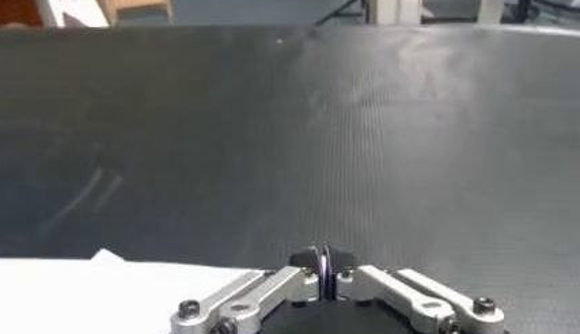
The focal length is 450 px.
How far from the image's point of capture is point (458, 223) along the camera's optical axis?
1.048ft

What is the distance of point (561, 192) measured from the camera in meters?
0.330

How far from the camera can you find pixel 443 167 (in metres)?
0.371

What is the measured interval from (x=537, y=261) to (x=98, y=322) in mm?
278

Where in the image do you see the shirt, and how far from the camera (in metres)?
(0, 317), 0.294 metres

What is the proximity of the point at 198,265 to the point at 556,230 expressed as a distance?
24.7 cm

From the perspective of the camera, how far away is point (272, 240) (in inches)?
12.88

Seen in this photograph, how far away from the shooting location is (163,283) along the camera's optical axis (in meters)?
0.300

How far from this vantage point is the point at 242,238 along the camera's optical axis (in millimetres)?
334

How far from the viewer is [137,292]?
0.296m

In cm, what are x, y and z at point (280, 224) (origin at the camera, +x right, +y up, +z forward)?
(-0.7, -4.3, 34.0)

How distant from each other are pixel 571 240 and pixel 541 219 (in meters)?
0.024

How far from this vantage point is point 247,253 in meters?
0.322

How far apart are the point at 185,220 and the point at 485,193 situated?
0.233m

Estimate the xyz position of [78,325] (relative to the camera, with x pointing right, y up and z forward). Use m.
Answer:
(-0.129, -0.096, 0.281)
